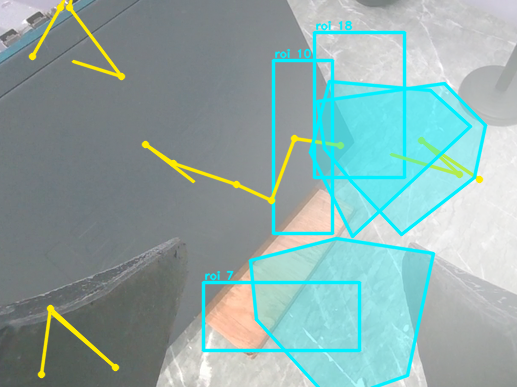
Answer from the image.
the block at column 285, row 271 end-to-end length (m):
0.218
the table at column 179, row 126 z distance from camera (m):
0.344
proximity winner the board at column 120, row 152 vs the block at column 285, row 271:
board
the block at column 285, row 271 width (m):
0.070
